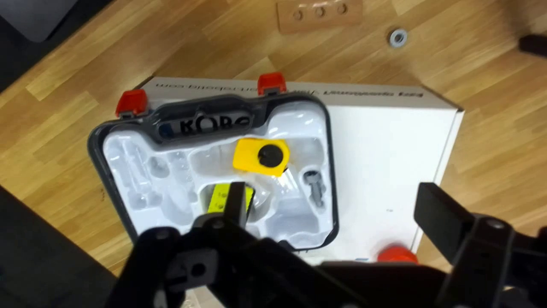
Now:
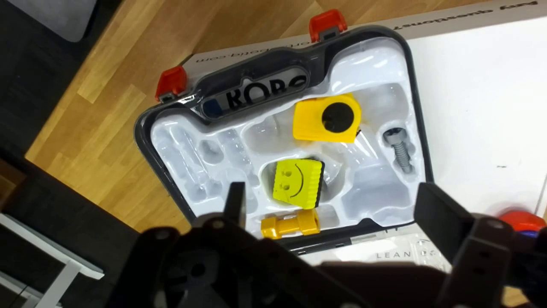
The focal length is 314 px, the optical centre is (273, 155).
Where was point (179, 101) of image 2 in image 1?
[137, 120]
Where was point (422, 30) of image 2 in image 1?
[342, 99]
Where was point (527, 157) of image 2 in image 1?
[407, 205]
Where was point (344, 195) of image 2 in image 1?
[268, 218]
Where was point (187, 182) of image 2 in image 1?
[130, 191]
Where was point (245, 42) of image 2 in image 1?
[202, 76]
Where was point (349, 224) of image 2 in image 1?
hidden
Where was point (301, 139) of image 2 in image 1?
[239, 168]
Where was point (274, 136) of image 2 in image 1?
[216, 162]
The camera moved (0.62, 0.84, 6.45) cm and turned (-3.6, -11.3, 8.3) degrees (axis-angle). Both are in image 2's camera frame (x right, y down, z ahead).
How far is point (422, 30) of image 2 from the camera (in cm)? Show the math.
In image 1: (342, 99)
Lens distortion: small
Corrected for the turn = (342, 99) rotated by (3.6, 11.3, -8.3) degrees = (401, 59)
Parallax in y = 59 - 30 = 29 px
Pixels from centre = 59 - 155 = -96 px
Depth = (focal length × move down - pixels from centre × move ahead) / parallax = (314 × 0.84 - (-96) × 6.45) / 29 = (263.76 - (-619.2)) / 29 = 882.96 / 29 = 30.4 cm
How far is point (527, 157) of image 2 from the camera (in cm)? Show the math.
In image 1: (407, 205)
Lens distortion: small
Corrected for the turn = (407, 205) rotated by (3.6, 11.3, -8.3) degrees = (492, 163)
Parallax in x = 492 - 527 = -35 px
Pixels from centre = 492 - 273 = 219 px
Depth = (focal length × move right - pixels from centre × move ahead) / parallax = (314 × 0.62 - 219 × 6.45) / (-35) = (194.68 - 1412.55) / (-35) = -1217.87 / (-35) = 34.8 cm
